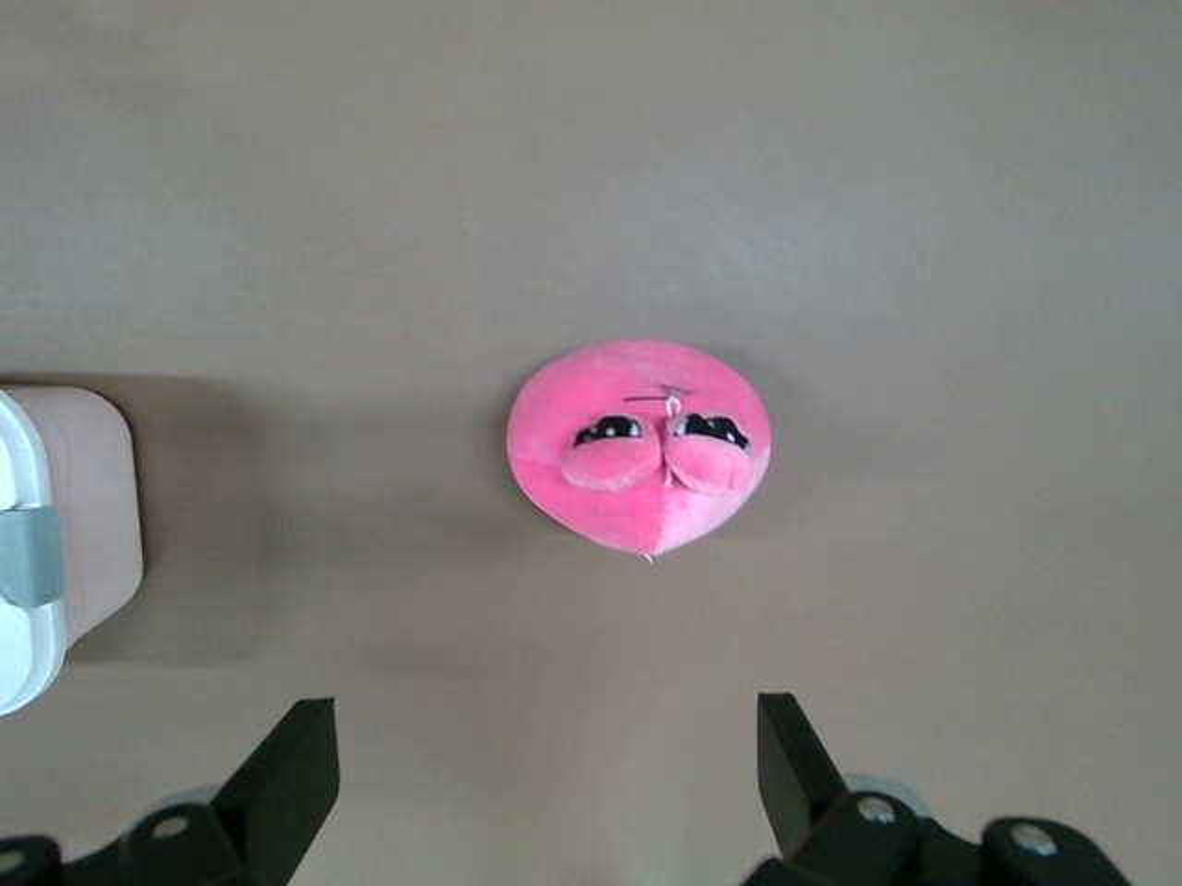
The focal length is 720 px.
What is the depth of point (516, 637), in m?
0.628
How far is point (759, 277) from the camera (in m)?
0.572
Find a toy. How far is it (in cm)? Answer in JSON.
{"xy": [638, 438], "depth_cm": 41.4}
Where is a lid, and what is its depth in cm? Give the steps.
Location: (30, 536)
Endpoints: (33, 427), (33, 698)
Apparent size = 698 − 427 = 271 px
Actual size ≈ 18.8 cm
Depth = focal length × actual size ÷ apparent size = 720 × 18.8 ÷ 271 = 49.9 cm
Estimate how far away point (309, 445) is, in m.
0.601
